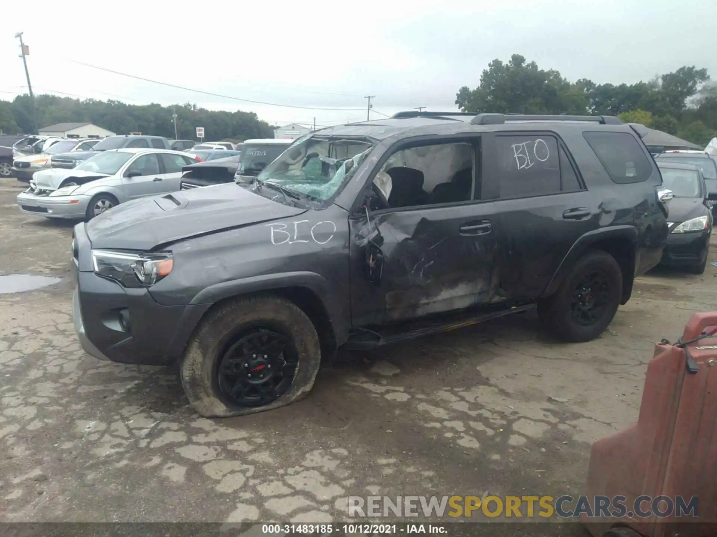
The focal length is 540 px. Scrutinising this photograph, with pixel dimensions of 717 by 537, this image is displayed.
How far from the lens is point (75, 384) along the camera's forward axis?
3.99 metres

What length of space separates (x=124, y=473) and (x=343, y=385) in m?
1.63

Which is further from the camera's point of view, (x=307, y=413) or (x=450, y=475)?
(x=307, y=413)

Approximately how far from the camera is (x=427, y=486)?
2.96 m

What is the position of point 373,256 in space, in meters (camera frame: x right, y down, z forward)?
(0.10, -0.08, 3.65)

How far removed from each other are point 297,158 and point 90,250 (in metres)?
1.89

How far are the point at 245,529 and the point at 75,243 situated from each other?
7.38 ft

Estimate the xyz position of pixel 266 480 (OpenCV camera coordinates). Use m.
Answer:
(-0.51, 1.17, 2.98)

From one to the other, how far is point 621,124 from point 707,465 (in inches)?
150

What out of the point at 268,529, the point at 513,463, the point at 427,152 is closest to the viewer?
the point at 268,529

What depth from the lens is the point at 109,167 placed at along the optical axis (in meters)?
11.2

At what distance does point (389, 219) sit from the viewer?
147 inches

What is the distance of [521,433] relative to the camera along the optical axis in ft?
11.5

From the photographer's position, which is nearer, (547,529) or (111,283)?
(547,529)

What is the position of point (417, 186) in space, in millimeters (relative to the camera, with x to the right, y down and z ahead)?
(437, -611, 4031)

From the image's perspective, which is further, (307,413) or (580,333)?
(580,333)

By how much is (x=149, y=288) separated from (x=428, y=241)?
188 centimetres

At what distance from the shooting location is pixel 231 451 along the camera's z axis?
3.22 meters

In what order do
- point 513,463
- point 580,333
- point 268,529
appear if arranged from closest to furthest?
point 268,529 → point 513,463 → point 580,333

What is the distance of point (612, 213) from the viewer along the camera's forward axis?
4703 mm

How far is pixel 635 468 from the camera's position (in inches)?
90.9

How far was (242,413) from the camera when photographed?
3.55m

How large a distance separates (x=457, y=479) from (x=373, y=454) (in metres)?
0.51
